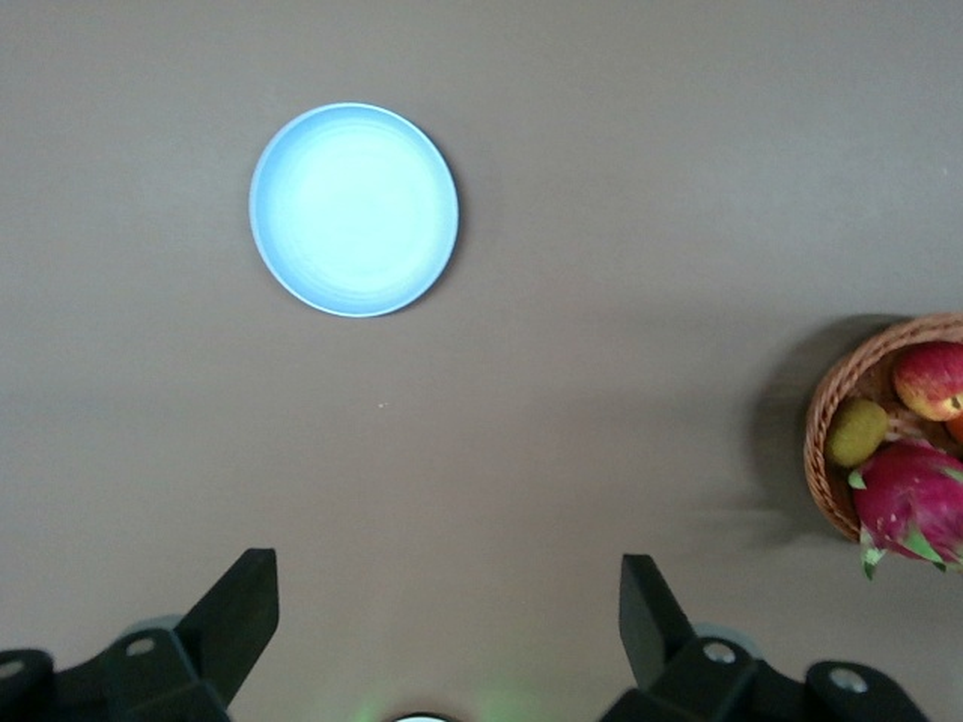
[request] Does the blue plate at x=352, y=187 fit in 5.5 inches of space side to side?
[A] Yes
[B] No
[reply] B
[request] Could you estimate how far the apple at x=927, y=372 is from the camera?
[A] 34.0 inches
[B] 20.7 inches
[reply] B
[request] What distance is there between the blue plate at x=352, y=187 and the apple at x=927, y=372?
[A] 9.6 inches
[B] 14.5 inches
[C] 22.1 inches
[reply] C
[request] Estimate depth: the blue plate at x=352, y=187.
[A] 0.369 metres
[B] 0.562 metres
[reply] B
